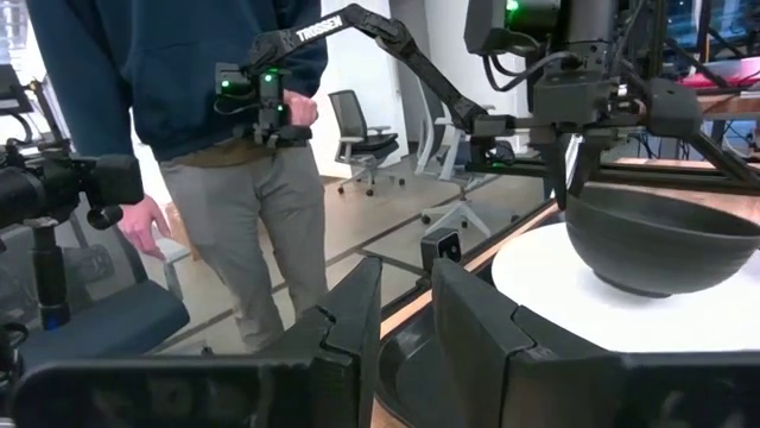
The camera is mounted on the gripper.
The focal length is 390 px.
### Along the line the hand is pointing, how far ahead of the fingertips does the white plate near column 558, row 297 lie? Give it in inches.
9.7 in

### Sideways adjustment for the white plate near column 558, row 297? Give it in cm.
17.6 cm to the right

